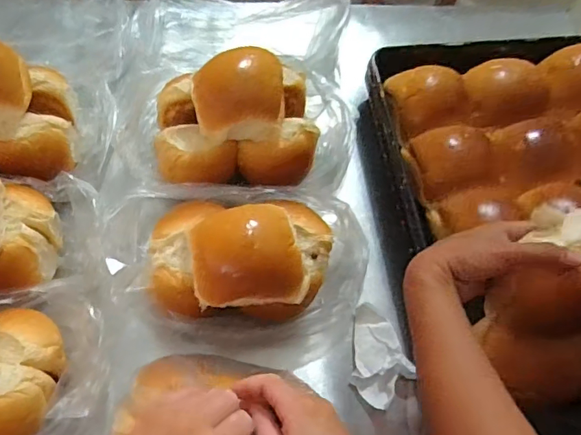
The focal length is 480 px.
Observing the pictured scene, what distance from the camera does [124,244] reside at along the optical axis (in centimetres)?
62.4

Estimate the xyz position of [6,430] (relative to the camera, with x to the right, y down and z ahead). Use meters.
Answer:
(-0.310, 0.234, 0.471)

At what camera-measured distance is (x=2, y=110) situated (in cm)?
60.1

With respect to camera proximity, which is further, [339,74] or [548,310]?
[339,74]

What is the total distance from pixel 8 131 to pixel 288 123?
0.39 meters

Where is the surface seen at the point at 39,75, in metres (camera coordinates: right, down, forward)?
(-0.355, -0.202, 0.646)

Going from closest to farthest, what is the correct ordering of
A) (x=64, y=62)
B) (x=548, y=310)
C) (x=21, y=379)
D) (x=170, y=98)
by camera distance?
(x=21, y=379), (x=548, y=310), (x=170, y=98), (x=64, y=62)

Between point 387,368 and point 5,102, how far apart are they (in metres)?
0.61

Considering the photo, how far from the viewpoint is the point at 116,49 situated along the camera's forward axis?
776 millimetres

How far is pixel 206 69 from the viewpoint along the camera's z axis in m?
0.63

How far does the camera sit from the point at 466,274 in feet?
1.63

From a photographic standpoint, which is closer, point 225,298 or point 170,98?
point 225,298

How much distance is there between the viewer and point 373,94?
777 millimetres

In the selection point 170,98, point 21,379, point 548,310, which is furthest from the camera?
point 170,98

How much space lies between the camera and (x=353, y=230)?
67.3 cm

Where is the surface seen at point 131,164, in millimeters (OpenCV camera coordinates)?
(-231, -77, 677)

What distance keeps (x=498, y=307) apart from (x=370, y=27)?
57.1 centimetres

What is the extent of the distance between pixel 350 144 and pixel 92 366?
1.584 ft

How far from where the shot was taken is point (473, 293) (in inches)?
21.69

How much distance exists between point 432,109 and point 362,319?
1.031 feet

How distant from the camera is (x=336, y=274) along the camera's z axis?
680 millimetres

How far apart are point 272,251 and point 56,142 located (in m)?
0.36

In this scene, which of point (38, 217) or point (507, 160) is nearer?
point (38, 217)
